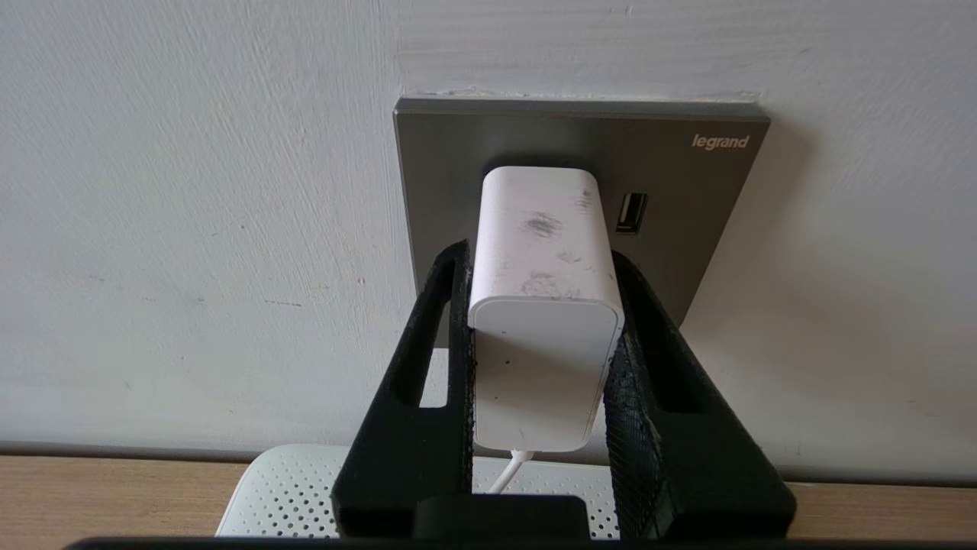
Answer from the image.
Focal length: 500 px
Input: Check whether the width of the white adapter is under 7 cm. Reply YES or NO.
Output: YES
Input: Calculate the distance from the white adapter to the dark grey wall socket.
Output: 5 cm
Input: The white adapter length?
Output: 7 cm
